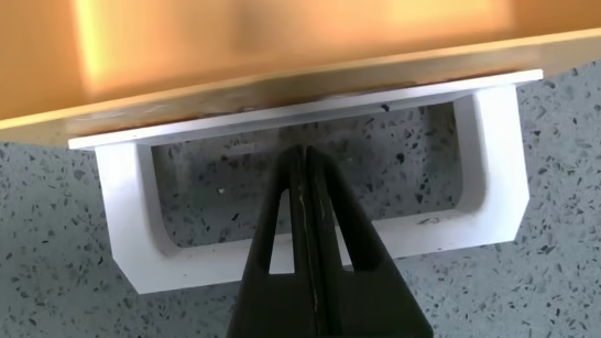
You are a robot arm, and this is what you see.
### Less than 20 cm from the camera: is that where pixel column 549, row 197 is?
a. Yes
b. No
a

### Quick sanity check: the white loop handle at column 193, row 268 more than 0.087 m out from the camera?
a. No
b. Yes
b

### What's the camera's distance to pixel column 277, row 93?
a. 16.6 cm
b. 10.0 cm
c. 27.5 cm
b

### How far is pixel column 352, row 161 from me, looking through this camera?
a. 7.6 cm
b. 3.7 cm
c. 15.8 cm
c

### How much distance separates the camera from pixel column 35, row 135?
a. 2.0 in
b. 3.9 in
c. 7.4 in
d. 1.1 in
b

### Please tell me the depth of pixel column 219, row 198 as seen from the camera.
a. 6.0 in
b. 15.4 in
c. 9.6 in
a

